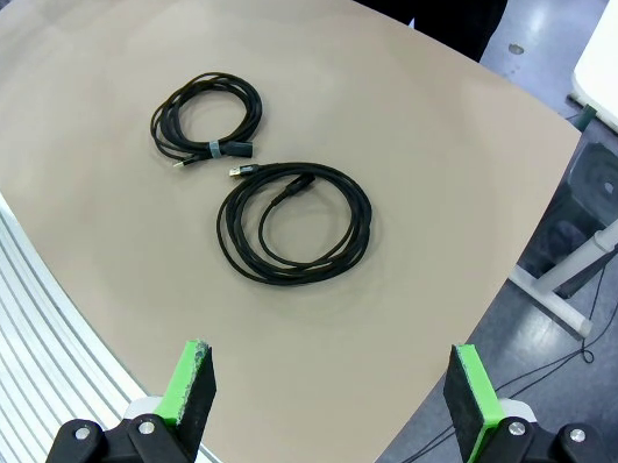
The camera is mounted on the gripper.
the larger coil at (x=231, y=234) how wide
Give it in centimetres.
17.1 centimetres or so.

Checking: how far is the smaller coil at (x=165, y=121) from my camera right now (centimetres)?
It's roughly 51.1 centimetres from the lens.

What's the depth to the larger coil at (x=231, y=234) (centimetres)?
44.9 centimetres or so.

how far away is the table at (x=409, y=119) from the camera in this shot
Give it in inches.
20.2 inches, roughly.

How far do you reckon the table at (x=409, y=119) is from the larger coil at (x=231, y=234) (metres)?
0.262 metres or so.

